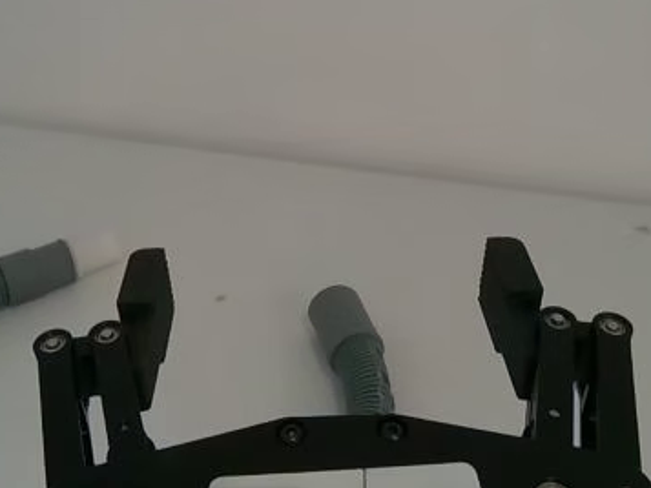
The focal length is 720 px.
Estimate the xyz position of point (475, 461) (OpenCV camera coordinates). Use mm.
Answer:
(24, 35, 119)

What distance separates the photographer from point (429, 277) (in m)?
0.410

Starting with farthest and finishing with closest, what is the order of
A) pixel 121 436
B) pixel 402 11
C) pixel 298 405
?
1. pixel 402 11
2. pixel 298 405
3. pixel 121 436

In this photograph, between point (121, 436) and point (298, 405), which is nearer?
point (121, 436)

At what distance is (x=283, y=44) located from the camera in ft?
1.494

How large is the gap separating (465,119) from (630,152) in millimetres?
108

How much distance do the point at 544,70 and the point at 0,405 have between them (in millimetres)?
354

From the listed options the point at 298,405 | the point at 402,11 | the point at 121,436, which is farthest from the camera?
the point at 402,11

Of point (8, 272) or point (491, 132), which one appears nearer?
point (8, 272)

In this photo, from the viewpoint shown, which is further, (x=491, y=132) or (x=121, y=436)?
(x=491, y=132)

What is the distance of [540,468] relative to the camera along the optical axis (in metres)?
0.117

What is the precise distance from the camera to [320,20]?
0.441 m

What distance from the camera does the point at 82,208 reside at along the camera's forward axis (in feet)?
1.438

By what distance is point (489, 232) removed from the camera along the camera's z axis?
446 mm

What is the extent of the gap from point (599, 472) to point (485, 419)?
225 mm

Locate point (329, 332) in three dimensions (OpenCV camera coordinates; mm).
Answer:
(1, 40, 336)

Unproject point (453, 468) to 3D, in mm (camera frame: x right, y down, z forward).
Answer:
(20, 36, 118)

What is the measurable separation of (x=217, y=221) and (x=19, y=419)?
0.167 metres

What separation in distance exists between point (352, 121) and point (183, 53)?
4.84 inches

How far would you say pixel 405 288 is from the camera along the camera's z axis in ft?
1.318

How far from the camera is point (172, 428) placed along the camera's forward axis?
0.319m

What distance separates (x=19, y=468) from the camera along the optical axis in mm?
298
